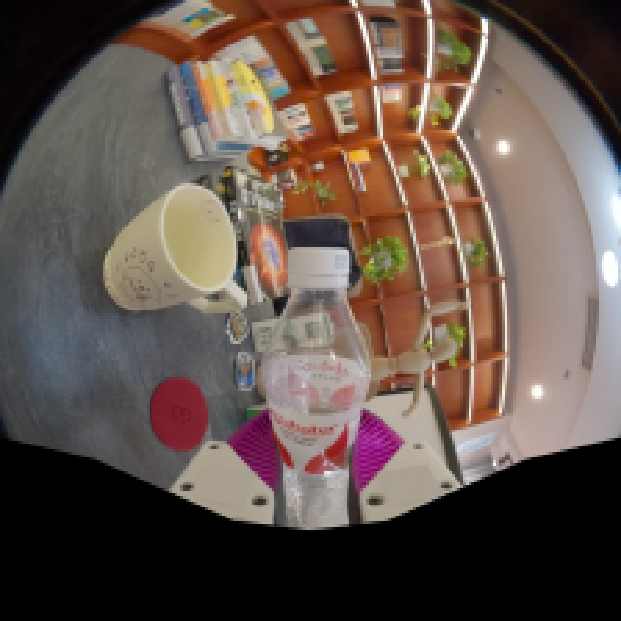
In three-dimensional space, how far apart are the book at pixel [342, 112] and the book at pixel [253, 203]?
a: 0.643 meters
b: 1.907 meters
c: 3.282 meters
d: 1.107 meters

b

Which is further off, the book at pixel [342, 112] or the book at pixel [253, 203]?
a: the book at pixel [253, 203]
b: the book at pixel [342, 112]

b

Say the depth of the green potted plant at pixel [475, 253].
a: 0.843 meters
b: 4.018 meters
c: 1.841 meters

c

